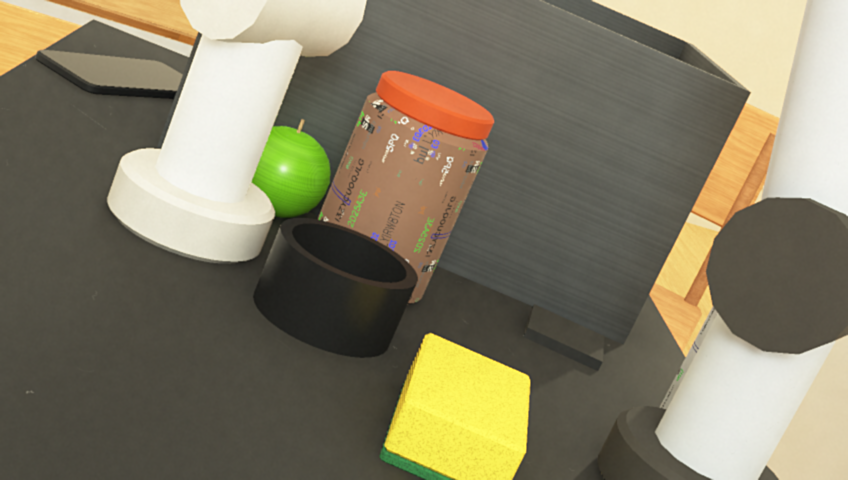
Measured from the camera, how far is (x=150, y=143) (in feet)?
3.068

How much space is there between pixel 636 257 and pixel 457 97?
0.685ft

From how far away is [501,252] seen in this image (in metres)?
0.935

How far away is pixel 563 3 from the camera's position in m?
1.164

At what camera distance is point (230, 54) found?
0.733 meters

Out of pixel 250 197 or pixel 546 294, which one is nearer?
pixel 250 197

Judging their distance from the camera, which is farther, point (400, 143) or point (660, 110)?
point (660, 110)

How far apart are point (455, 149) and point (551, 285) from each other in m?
0.206

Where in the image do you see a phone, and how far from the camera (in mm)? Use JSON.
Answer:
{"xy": [113, 74], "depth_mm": 1043}

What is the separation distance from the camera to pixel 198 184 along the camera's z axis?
75.7 cm

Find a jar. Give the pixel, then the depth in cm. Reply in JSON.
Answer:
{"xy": [409, 169], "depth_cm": 77.5}

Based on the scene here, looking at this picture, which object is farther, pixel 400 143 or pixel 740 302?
pixel 400 143

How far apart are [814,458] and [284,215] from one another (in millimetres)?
725

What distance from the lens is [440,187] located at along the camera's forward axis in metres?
0.785

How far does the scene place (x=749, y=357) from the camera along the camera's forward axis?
2.141 ft

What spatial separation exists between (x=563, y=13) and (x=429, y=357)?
13.21 inches

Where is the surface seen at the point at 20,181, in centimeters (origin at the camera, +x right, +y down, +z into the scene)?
(-25.7, -3.7, 75.8)

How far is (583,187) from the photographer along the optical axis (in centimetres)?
91.6

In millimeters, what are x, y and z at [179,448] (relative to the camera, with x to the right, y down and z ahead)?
(-112, 95, 544)
